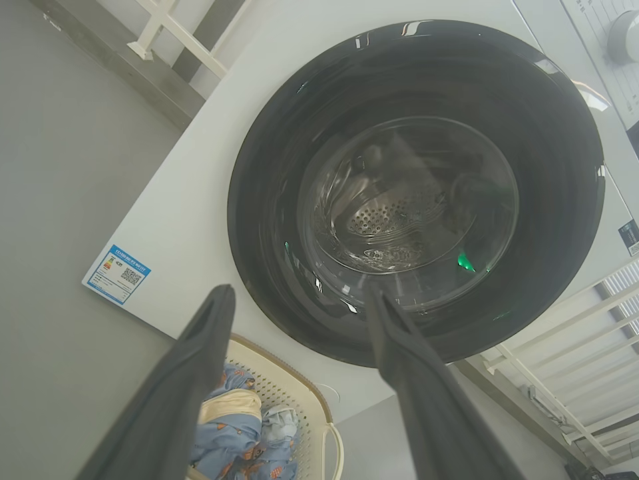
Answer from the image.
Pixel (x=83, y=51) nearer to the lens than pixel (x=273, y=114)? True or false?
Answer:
False.
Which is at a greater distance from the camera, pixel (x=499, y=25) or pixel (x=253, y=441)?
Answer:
Pixel (x=253, y=441).
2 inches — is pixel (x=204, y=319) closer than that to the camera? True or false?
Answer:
False.
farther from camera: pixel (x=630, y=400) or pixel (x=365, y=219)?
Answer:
Pixel (x=630, y=400).
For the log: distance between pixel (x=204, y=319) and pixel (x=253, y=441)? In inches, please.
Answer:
18.6 inches.
